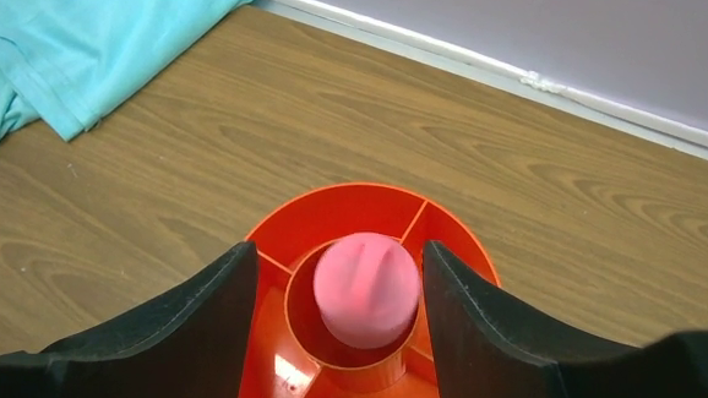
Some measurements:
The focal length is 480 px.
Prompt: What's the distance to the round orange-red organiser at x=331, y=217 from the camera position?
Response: roughly 29.5 centimetres

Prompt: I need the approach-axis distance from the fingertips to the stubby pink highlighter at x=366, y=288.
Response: roughly 1.0 centimetres

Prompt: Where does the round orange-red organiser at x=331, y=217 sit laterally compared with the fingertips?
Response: left by 0.9 centimetres

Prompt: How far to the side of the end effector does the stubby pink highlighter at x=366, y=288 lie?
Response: right by 1.0 centimetres

